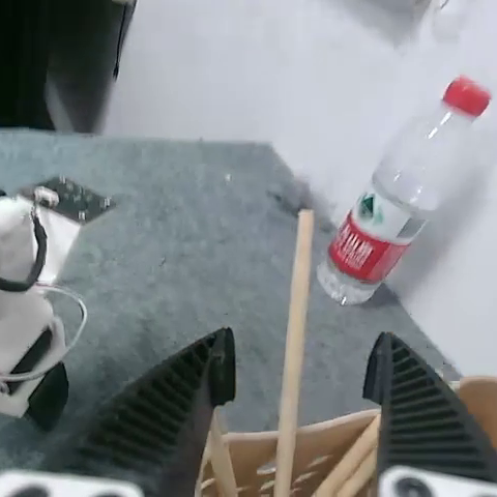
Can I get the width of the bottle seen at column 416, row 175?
Best guess: 5.6 centimeters.
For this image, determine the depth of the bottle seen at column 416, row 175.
36.1 centimeters.
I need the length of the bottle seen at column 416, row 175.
Roughly 21.3 centimeters at its longest.
